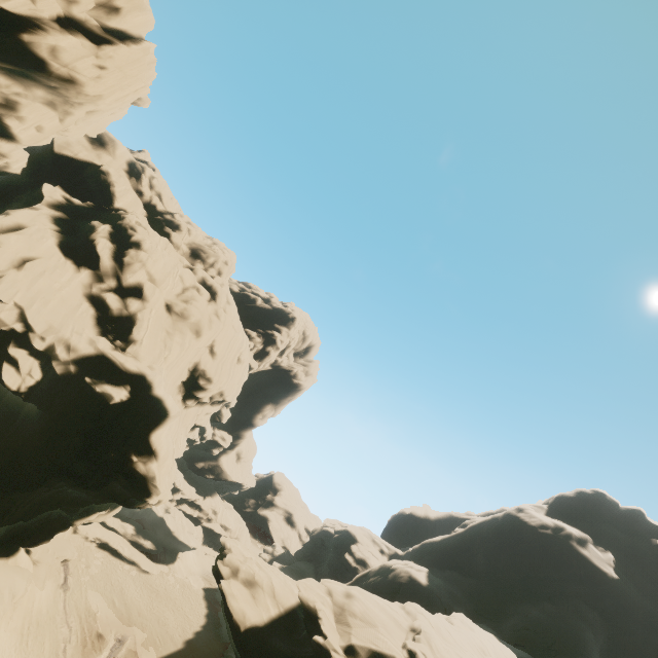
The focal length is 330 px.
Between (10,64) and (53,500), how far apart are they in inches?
1182

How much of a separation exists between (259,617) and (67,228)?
3465 centimetres

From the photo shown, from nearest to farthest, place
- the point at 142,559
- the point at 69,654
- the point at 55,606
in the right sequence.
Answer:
1. the point at 69,654
2. the point at 55,606
3. the point at 142,559

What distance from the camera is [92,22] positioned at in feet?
79.3

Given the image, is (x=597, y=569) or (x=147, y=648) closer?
(x=147, y=648)

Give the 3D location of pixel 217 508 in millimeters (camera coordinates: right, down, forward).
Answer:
(-22760, 36604, 67125)

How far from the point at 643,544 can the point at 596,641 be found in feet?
70.3

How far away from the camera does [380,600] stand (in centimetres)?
2305

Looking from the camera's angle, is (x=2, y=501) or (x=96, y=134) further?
(x=96, y=134)

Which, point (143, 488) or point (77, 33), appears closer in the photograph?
point (143, 488)

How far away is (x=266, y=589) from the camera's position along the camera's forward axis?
23.7 metres

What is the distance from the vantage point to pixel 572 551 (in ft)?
143

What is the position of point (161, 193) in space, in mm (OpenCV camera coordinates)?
(-23931, -19365, 47125)

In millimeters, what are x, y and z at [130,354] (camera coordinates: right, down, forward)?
(-14654, 1855, 24234)

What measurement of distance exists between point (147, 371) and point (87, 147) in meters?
34.2

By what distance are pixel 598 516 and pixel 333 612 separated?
57.2 m

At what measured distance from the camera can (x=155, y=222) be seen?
4322 centimetres

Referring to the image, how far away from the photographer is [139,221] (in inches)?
1421

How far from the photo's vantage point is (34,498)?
21.6m

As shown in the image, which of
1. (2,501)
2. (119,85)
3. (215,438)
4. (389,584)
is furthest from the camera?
(215,438)

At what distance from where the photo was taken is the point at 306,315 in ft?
238

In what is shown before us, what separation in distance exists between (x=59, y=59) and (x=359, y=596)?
139ft

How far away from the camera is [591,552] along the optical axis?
4394 centimetres
